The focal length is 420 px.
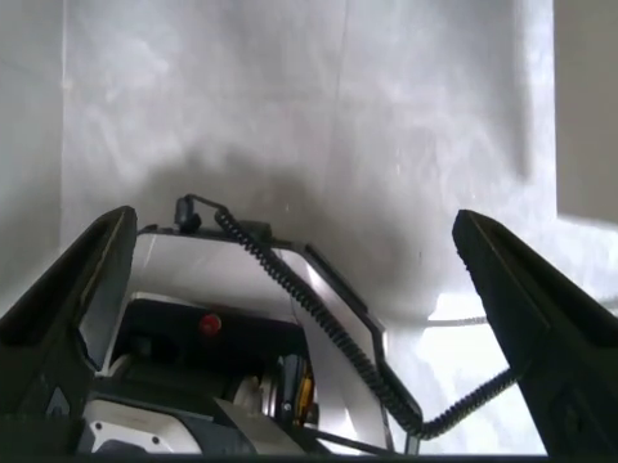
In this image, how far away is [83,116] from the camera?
2.670 feet

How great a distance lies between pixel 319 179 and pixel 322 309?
0.281 metres

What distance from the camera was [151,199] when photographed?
821 millimetres

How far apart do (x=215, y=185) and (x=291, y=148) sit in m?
0.164

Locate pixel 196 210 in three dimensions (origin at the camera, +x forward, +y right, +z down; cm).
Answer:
(61.3, -16.8, -3.1)

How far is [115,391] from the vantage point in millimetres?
442

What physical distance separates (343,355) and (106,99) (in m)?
0.659

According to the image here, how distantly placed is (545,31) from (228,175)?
0.560 meters

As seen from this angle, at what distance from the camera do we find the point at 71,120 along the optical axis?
2.689ft

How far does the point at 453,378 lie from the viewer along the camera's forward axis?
2.684 ft

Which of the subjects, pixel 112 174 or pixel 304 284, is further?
pixel 112 174

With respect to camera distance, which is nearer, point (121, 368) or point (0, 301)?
point (121, 368)

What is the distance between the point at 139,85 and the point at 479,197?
652 millimetres

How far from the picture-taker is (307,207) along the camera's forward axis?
779 mm

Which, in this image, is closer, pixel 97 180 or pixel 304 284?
pixel 304 284

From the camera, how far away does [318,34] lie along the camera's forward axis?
28.53 inches

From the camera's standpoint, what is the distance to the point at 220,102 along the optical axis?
0.766m

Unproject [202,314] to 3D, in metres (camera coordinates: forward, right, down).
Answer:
(0.617, -0.159, 0.124)

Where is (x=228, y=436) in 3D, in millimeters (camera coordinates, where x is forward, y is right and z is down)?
(414, -81, 206)

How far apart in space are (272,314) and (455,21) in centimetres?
54.4

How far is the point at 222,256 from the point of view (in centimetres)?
57.8
